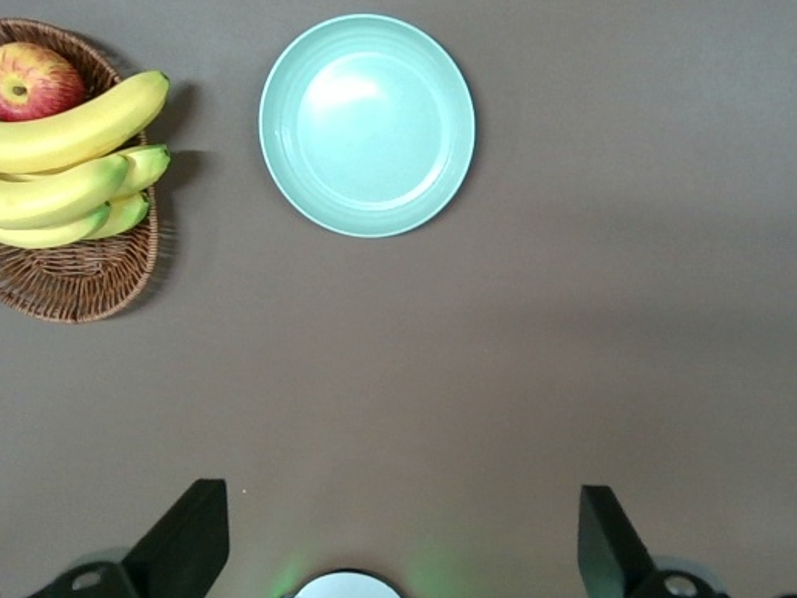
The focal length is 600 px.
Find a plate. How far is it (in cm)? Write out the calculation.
Pixel: (366, 112)
Edge pixels: (366, 14), (366, 237)
Size in the image = 237 - 14 = 223 px
Physical size ≈ 19.8 cm
Distance from the camera = focal length × physical size / size in the image = 600 × 19.8 / 223 = 53.3 cm
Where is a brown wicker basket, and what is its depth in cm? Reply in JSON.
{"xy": [82, 282], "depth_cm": 60.5}
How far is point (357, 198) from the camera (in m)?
0.581
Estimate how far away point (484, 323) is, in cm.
62.2
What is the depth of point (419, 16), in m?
0.542
